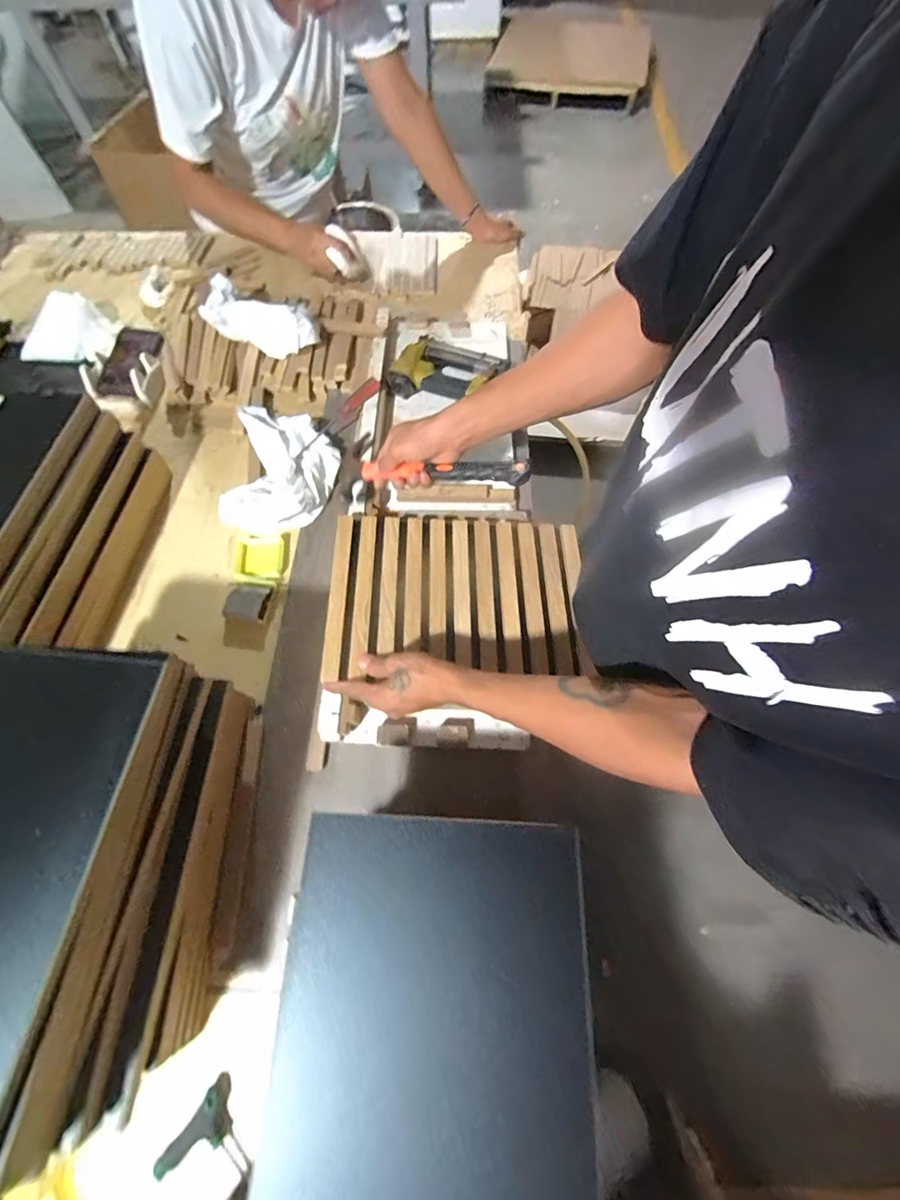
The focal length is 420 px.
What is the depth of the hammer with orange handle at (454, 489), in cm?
55.0
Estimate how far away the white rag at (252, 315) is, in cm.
77.0
